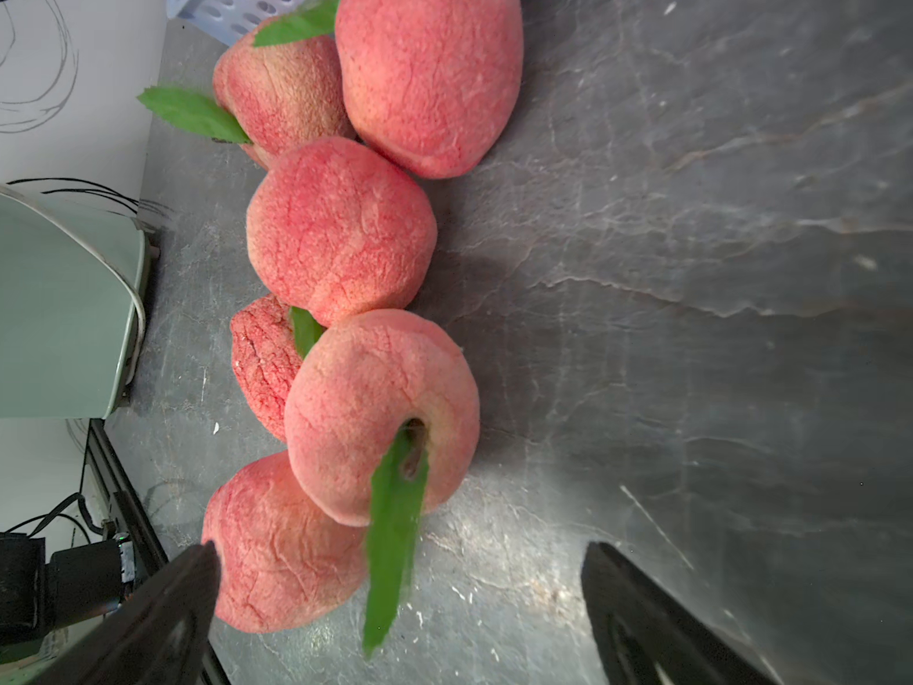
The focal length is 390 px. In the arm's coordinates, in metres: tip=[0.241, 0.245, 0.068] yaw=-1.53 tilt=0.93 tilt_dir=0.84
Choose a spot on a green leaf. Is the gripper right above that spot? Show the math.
Green leaf: pixel (392, 536)
Going straight down, the gripper lands at: (521, 510)
Error right in the image ≈ -0.008 m
Error up in the image ≈ 0.003 m
Image right, in the arm's axes = (cos(yaw), sin(yaw)) = (cos(-1.53), sin(-1.53)) = (0.041, -0.999)
Image up, in the arm's axes = (-sin(yaw), cos(yaw)) = (0.999, 0.041)
Move = error right × image right + error up × image up = -0.008 × (0.041, -0.999) + 0.003 × (0.999, 0.041) = (0.003, 0.008) m
Target = tip + move = (0.241, 0.245) + (0.003, 0.008) = (0.244, 0.253) m
Length of the move = √(0.003² + 0.008²) = 0.009 m
Lined up (within 0.02 m)? 0.009 < 0.02, so yes
